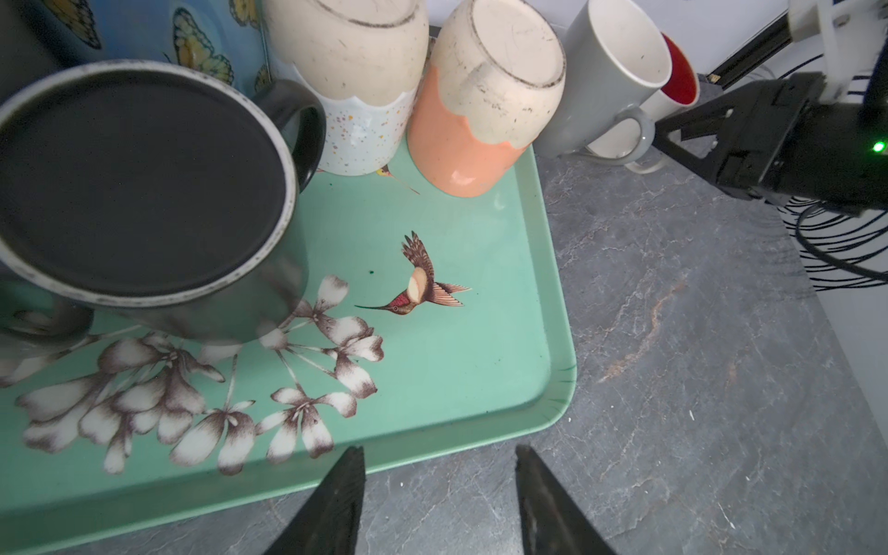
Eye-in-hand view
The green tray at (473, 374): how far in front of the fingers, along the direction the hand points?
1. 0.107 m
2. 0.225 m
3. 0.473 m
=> 1.
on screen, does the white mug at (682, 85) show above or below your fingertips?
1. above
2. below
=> 1.
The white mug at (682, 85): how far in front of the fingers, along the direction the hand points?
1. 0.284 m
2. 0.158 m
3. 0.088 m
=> 1.
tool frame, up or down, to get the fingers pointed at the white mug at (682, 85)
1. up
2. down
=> 1.
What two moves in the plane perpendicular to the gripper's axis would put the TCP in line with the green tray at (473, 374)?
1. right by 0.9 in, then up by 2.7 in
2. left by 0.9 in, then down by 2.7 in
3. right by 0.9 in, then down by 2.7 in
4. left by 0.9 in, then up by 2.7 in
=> 3.
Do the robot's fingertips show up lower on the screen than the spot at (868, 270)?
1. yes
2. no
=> 1.
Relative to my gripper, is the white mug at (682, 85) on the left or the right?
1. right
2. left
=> 1.
